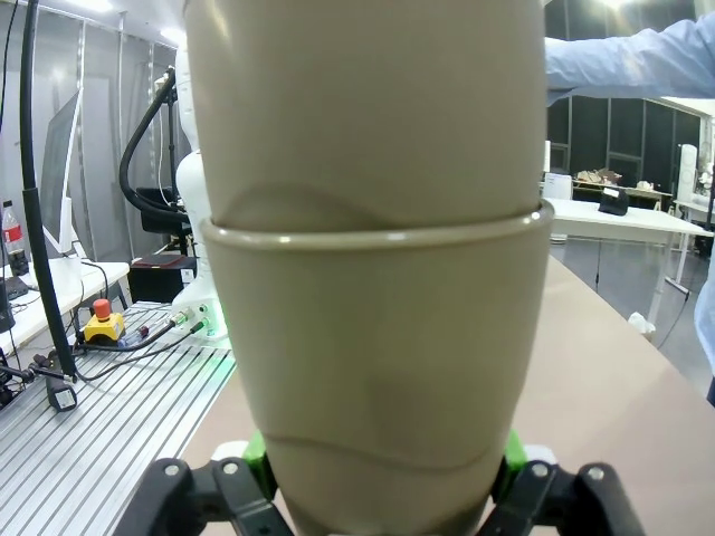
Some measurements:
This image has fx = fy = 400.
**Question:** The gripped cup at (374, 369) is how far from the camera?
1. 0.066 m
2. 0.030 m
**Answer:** 1.

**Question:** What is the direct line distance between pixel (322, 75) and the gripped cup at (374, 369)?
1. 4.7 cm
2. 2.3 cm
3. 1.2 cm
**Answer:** 1.

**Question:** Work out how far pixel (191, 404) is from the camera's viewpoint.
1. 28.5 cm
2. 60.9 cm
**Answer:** 2.

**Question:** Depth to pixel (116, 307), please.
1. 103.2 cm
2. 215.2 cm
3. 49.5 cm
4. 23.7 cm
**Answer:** 2.

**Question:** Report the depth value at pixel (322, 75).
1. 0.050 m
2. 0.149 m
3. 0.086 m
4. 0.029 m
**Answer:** 1.

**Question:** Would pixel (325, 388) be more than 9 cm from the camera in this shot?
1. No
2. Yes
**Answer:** 1.

